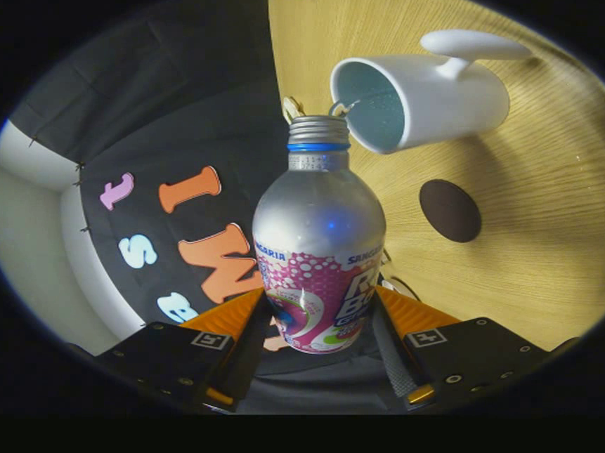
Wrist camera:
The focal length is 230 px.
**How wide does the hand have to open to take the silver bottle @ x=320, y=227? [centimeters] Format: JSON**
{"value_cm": 5.8}

